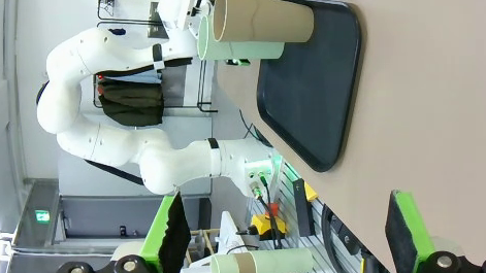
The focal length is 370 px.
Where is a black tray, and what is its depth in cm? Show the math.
Location: (305, 86)
Edges: (295, 152), (319, 0)
Size in pixels = sqrt((319 - 295)^2 + (152 - 0)^2) = 154 px
Physical size ≈ 26.5 cm
Distance = focal length * physical size / size in pixels = 370 * 26.5 / 154 = 63.7 cm
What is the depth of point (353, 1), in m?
0.520
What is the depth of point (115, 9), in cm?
387.6
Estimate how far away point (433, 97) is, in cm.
38.3
